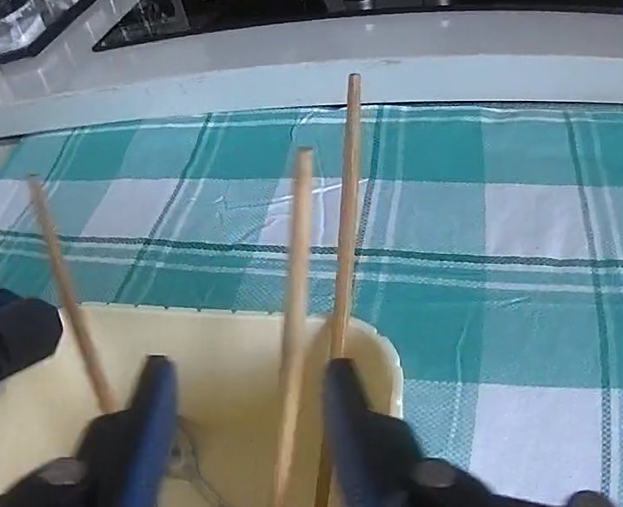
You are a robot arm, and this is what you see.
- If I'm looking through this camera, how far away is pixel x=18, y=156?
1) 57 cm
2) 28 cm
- 1
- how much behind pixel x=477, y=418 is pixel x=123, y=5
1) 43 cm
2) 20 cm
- 1
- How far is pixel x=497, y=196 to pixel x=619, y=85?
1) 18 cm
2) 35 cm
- 1
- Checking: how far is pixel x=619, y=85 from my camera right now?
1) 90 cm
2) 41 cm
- 2
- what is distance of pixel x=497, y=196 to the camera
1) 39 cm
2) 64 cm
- 1
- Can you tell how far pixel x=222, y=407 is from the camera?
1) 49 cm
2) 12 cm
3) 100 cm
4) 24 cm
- 4
